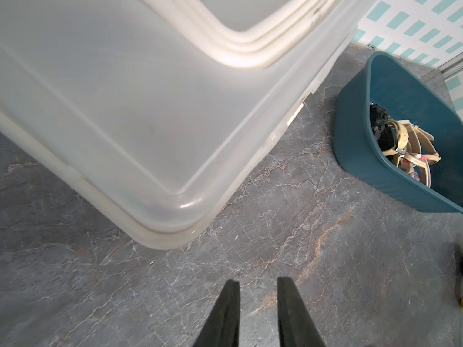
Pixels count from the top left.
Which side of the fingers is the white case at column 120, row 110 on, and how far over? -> 4.1 cm to the left
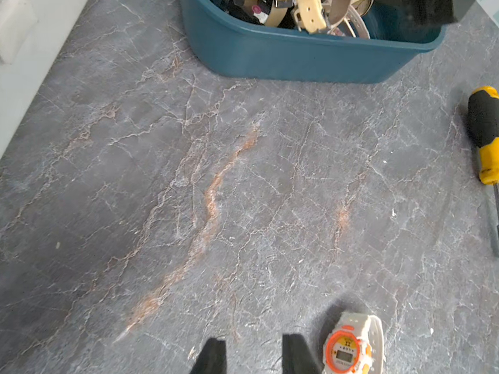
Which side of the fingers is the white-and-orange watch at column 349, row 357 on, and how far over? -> 6.4 cm to the right
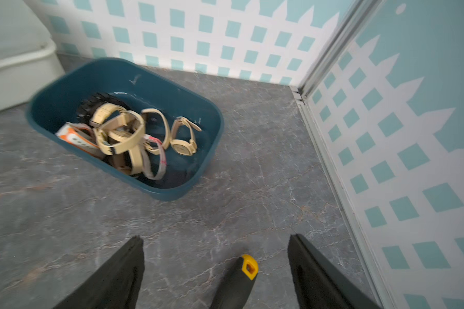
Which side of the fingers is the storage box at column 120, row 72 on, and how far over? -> 17.4 cm to the left
